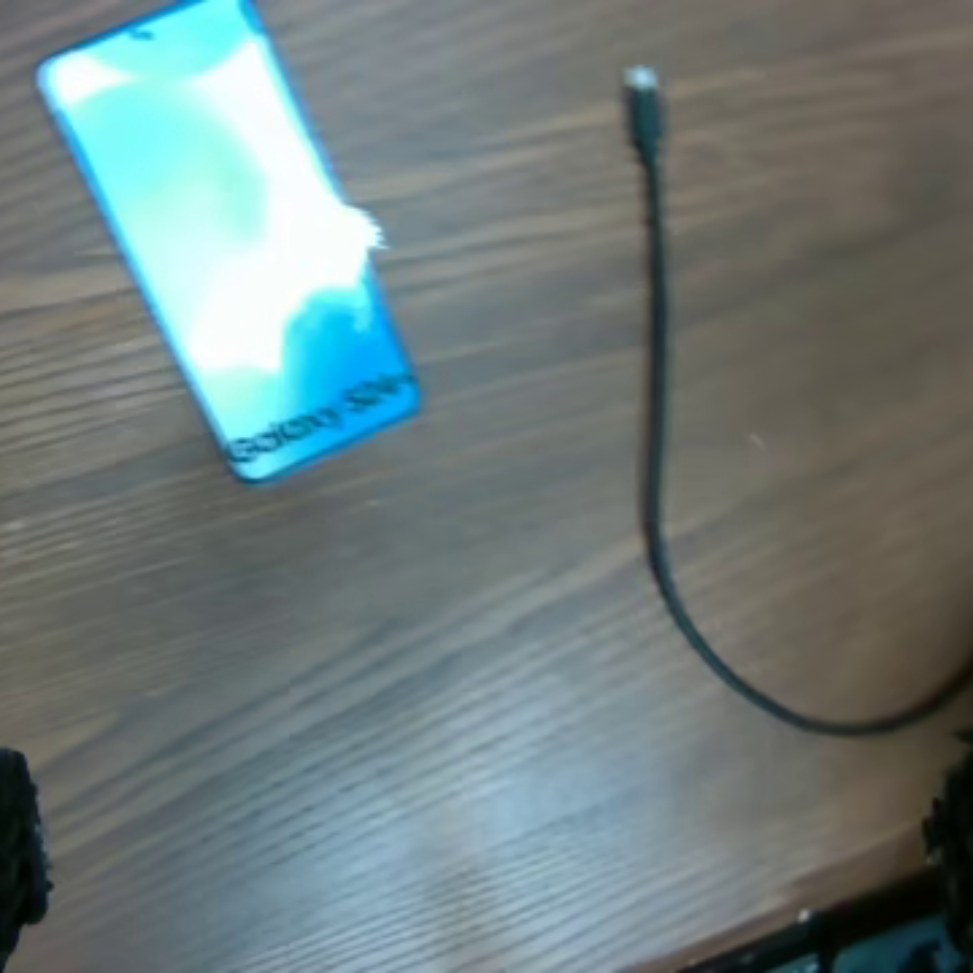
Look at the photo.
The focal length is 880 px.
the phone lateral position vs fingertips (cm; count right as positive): -7.8
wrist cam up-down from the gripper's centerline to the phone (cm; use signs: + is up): 1.6
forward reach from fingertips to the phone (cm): 24.3
